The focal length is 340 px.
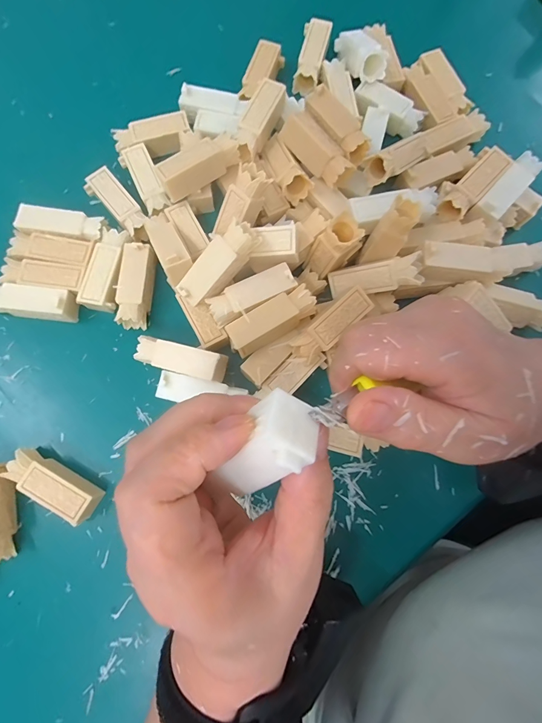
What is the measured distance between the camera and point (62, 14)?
0.314 m

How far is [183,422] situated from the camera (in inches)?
4.39

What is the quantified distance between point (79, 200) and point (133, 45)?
0.160m

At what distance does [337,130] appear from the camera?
246 millimetres

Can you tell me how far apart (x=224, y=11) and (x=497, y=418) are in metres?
0.420

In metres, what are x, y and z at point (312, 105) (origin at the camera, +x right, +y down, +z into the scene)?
(0.031, -0.193, 0.254)

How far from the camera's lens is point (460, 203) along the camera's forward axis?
0.242 meters

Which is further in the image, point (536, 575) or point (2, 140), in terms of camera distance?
point (2, 140)

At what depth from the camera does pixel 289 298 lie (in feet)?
0.741

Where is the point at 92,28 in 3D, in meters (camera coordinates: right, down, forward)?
(-0.166, -0.308, 0.311)

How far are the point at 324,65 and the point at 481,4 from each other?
7.94 inches

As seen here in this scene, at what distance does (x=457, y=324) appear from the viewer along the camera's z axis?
131 mm

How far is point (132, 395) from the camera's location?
0.250 m

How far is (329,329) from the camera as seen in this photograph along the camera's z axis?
0.723ft

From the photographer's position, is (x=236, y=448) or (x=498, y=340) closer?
(x=236, y=448)

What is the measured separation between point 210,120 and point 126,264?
0.459 ft

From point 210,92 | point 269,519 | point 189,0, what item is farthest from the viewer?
point 189,0

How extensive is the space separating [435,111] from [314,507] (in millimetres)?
326

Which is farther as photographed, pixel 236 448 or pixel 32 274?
pixel 32 274

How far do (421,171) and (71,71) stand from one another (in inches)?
12.74

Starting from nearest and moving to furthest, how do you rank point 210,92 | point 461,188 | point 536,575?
1. point 536,575
2. point 461,188
3. point 210,92

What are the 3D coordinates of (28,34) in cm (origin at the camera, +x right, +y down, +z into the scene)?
(-22.5, -30.3, 31.2)

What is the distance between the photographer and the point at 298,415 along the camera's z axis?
11.0 cm
